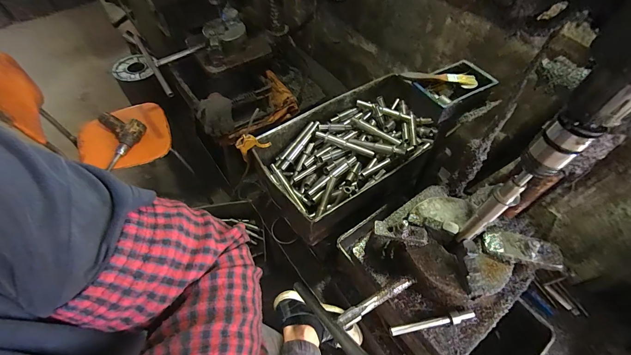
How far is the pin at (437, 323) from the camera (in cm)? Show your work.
Edges: (391, 334), (474, 313)
Real size across the view ≈ 15.4 cm
Size in the image = sqrt((474 - 391)^2 + (334 - 313)^2) = 86 px
Focal length ≈ 290 px
Distance from the camera = focal length * real size / size in the image = 290 * 15.4 / 86 = 51.9 cm
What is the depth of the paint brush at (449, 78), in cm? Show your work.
Edges: (401, 73), (478, 84)
Real size across the view ≈ 16.1 cm
Size in the image = sqrt((478 - 401)^2 + (84 - 73)^2) = 78 px
Distance from the camera = focal length * real size / size in the image = 290 * 16.1 / 78 = 59.9 cm
